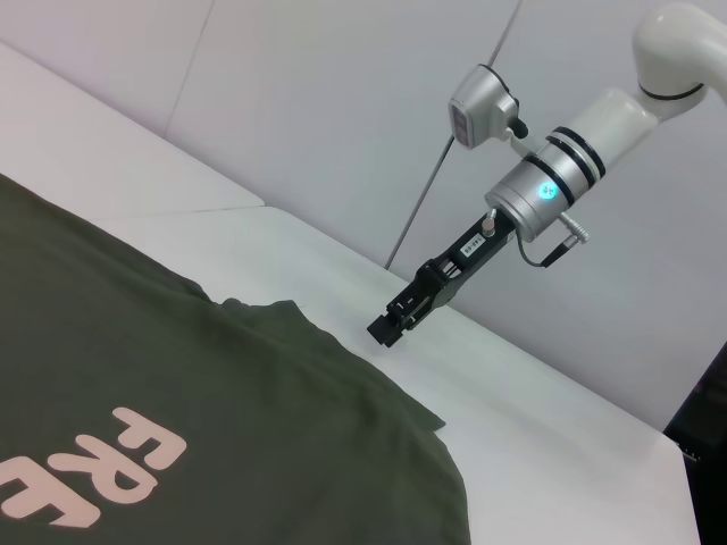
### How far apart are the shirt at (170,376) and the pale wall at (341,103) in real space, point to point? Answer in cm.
54.2 cm

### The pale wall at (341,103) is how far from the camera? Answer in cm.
89.6 cm

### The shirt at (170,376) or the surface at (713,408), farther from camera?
the surface at (713,408)

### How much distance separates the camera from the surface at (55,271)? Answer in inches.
19.8 in

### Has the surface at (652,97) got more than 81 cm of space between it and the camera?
no

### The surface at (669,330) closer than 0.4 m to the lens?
no

